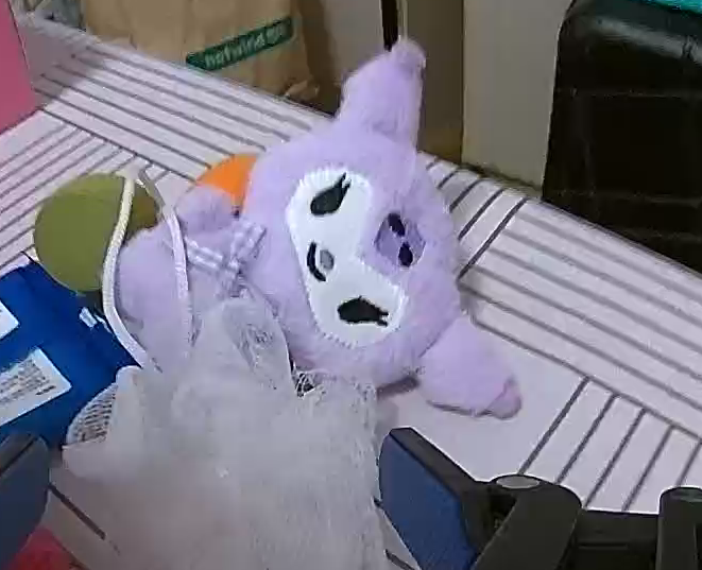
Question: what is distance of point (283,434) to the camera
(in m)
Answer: About 0.16 meters.

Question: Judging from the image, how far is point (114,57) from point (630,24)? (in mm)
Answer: About 490 millimeters.

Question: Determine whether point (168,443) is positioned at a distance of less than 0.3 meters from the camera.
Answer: Yes.

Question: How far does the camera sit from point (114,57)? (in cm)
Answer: About 38 centimeters.

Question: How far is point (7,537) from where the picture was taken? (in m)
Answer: About 0.11 meters.

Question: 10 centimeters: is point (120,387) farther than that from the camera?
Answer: Yes.

